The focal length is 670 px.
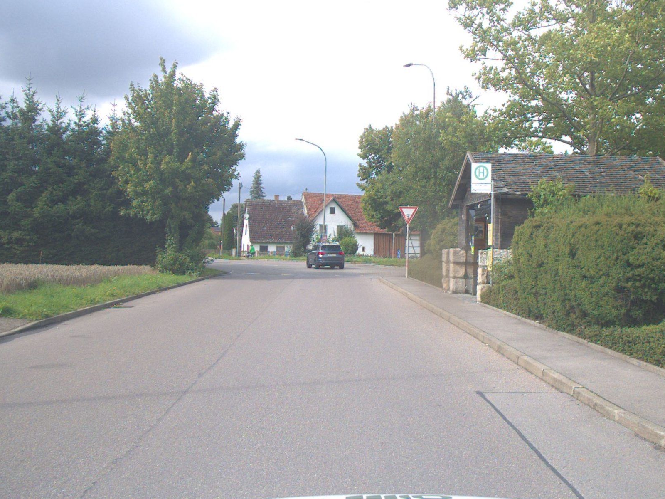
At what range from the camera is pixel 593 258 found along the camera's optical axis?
29.8 feet

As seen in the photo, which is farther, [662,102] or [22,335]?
[662,102]

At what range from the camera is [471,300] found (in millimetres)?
17283

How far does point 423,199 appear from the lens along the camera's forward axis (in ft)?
98.7

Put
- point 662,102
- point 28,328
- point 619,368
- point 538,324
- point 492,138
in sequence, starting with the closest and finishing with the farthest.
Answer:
1. point 619,368
2. point 538,324
3. point 28,328
4. point 492,138
5. point 662,102

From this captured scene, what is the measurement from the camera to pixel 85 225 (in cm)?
3506

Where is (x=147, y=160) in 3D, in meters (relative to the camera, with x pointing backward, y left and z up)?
(-31.19, 8.47, 3.88)

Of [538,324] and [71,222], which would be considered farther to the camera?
[71,222]

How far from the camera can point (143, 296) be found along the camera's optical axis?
20.4 metres

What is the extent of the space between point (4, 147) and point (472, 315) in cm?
2885

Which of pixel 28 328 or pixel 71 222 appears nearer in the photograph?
pixel 28 328

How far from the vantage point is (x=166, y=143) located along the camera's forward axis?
32.3m

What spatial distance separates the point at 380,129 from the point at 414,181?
1811cm

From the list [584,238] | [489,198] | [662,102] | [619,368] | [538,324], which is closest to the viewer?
[619,368]

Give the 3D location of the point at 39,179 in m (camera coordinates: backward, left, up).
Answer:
(-34.34, 14.68, 3.34)

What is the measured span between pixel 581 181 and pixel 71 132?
27.2 m

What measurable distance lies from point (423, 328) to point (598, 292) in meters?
4.06

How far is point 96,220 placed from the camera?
34.7 m

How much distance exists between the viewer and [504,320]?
12.5 m

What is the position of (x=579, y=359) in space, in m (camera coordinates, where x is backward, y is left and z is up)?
(-8.34, -3.12, -1.32)

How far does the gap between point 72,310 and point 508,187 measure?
1039 cm

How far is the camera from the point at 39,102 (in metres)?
35.0

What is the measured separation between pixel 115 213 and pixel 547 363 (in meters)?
30.2
